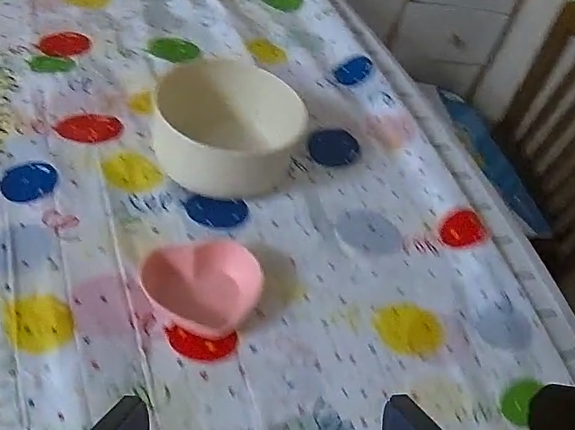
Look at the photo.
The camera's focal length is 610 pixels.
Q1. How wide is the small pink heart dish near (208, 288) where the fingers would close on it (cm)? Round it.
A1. 7 centimetres

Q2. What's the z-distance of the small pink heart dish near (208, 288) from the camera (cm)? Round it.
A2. 39 centimetres

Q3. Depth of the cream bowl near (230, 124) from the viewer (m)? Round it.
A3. 0.48 metres

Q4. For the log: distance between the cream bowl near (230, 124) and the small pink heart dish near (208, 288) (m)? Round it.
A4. 0.16 metres

